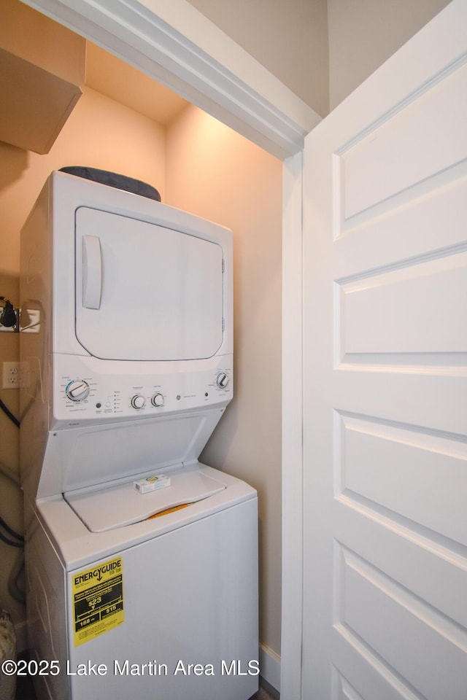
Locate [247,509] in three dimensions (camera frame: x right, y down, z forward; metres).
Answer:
(0.07, 0.73, 1.47)

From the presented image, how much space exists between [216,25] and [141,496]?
1.66 meters

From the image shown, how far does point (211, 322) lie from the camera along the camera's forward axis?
1544mm

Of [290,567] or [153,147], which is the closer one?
[290,567]

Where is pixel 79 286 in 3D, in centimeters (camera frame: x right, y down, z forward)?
(-55, -23, 114)

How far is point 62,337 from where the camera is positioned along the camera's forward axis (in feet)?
3.60

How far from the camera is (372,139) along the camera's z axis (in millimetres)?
968

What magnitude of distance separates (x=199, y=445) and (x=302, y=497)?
0.66m

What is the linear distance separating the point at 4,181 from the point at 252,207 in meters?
1.35

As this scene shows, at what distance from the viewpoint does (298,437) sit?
1.30 m

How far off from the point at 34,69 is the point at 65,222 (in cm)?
70

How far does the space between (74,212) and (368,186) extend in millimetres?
983

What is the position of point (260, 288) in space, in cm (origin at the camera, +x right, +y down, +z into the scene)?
(14, -32, 167)

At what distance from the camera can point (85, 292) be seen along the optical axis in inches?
44.9

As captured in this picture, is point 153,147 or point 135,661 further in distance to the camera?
point 153,147

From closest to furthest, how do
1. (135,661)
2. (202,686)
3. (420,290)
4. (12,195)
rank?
1. (420,290)
2. (135,661)
3. (202,686)
4. (12,195)

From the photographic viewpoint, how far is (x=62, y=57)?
4.30 ft

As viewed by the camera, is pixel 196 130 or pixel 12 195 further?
pixel 196 130

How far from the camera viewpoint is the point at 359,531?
1005 mm

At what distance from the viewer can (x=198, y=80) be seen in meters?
0.96

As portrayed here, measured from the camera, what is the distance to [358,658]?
1.01 meters

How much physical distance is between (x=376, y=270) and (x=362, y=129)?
0.45m

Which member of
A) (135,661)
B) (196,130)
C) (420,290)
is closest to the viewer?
(420,290)
